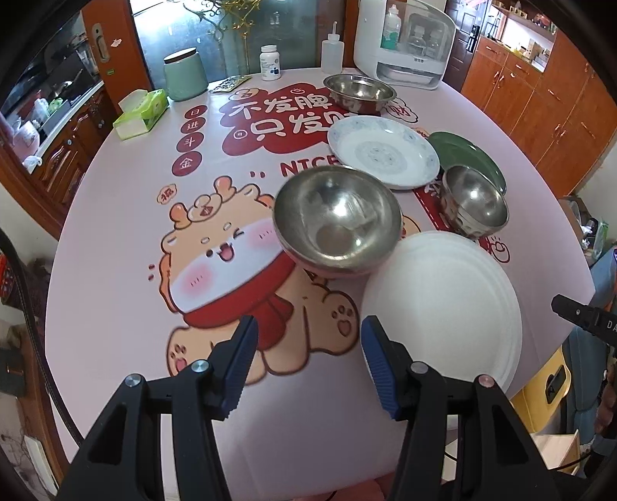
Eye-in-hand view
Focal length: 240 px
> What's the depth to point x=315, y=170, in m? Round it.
0.24 m
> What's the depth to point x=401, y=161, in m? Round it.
0.34 m
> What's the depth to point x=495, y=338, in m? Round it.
0.21 m
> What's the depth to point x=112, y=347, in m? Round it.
0.20 m
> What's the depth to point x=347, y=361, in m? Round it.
0.21 m
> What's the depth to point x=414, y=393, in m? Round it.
0.06 m
